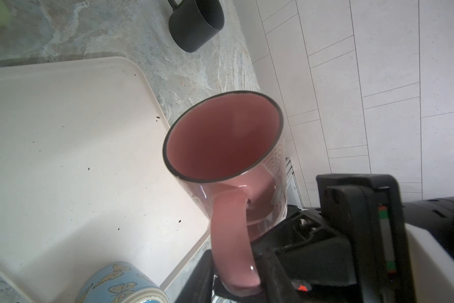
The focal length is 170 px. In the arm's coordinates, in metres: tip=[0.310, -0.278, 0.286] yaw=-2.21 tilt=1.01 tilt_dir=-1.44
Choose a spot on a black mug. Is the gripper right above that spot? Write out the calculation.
Black mug: pixel (196, 21)
Going straight down, the gripper lands at: (105, 215)
Offset right in the image ≈ 0.096 m
Offset up in the image ≈ 0.344 m
Image right, in the arm's axes = (cos(yaw), sin(yaw)) = (cos(-2.21), sin(-2.21)) = (-0.597, -0.803)
Image up, in the arm's axes = (-sin(yaw), cos(yaw)) = (0.803, -0.597)
Move = offset right · image right + offset up · image up = 0.096 · (-0.597, -0.803) + 0.344 · (0.803, -0.597) = (0.219, -0.282) m
Target = tip + move = (0.310, -0.278) + (0.219, -0.282) = (0.529, -0.560) m
Distance to move = √(0.219² + (-0.282)²) = 0.357 m
Lined up (within 0.02 m)? 0.357 ≥ 0.02, so no
